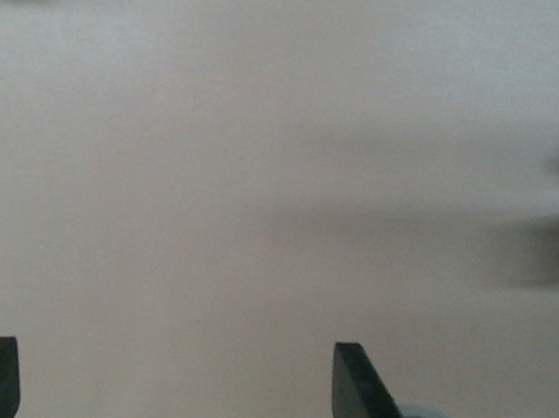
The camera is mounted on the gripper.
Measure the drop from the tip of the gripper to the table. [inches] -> 18.9
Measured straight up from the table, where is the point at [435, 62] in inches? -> 0.0
